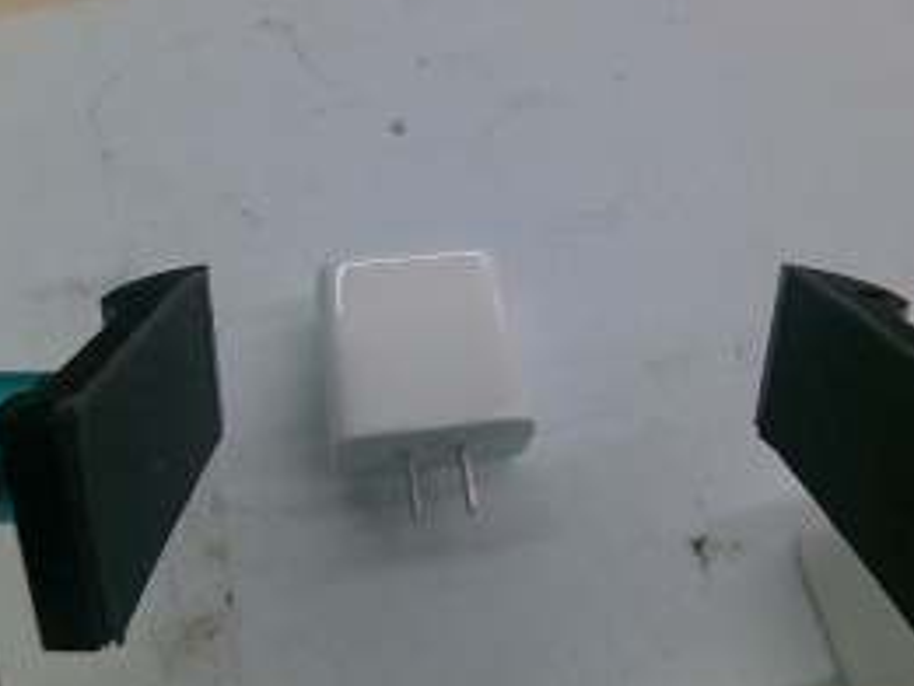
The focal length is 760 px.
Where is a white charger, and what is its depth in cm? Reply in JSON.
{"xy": [425, 355], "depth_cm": 17.5}
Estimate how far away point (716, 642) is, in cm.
17.1
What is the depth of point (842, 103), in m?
0.272
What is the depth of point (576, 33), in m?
0.284
